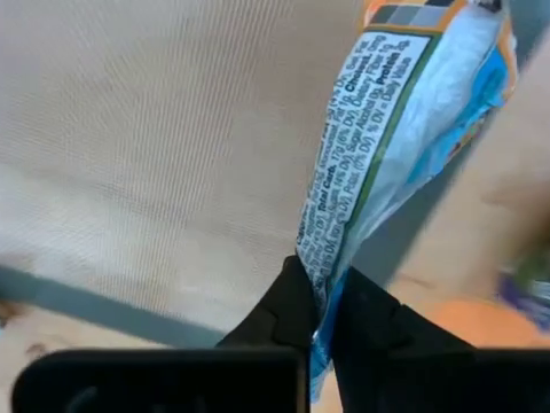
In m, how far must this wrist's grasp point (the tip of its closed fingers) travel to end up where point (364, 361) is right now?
0.043

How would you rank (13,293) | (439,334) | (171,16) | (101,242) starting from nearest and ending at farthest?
1. (439,334)
2. (171,16)
3. (101,242)
4. (13,293)

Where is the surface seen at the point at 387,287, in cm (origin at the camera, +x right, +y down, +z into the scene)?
(5.6, 4.0, 18.3)

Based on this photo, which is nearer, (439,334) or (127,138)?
(439,334)

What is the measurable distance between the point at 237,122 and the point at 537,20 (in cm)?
11.0

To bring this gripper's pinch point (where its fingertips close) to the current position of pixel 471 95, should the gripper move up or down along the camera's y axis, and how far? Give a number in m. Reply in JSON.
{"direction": "up", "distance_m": 0.042}

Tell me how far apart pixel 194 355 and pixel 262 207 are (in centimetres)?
13.3

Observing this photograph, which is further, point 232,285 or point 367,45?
point 232,285

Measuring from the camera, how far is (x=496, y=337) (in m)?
0.192

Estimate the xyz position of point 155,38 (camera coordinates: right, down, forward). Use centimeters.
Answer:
(-4.4, -6.2, 13.7)

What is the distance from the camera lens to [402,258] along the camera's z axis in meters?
0.174

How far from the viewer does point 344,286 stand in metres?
0.083

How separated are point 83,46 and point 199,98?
47 mm

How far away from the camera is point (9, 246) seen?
19.2 centimetres

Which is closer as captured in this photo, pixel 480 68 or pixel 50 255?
pixel 480 68

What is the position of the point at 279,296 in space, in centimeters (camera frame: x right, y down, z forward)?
(0.1, 1.9, 7.7)

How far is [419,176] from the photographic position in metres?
0.079

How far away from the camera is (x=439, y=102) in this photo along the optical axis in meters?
0.074

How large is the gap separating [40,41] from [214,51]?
6.7cm

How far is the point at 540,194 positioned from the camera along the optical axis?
0.151m

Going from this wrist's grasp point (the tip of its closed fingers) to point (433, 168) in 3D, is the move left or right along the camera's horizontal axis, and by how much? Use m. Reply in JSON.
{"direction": "right", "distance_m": 0.023}

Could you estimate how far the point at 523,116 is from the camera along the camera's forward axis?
0.137 m

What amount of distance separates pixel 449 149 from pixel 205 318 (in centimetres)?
16.4

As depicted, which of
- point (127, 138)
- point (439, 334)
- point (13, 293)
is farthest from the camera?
point (13, 293)

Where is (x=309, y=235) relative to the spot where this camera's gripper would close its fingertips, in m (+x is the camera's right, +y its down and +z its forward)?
(-0.004, -0.013, -0.026)

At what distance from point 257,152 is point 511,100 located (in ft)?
0.323

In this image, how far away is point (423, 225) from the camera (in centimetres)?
16.4
